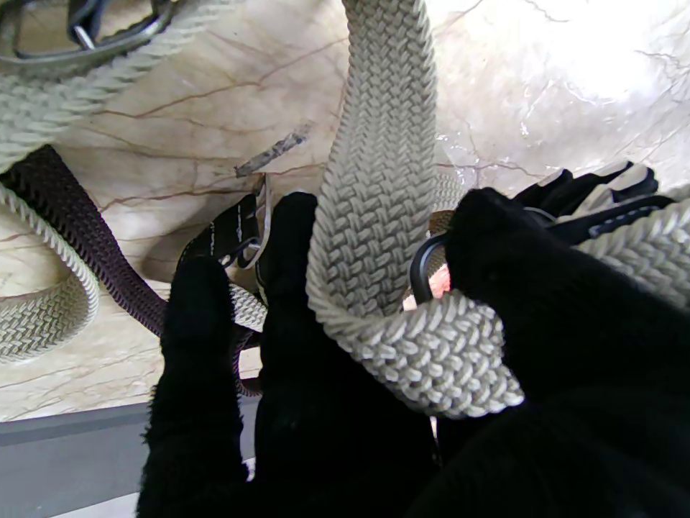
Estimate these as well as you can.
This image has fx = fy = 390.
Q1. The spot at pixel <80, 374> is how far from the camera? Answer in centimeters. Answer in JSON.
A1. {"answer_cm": 32.6}

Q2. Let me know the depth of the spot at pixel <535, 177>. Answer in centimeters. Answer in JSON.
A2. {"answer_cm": 33.8}

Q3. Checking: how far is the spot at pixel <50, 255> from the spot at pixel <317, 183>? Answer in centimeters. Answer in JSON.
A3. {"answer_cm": 14.5}

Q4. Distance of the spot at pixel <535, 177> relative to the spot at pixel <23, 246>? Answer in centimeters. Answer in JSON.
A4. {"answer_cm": 36.0}

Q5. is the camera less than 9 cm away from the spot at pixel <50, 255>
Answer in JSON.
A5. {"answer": false}

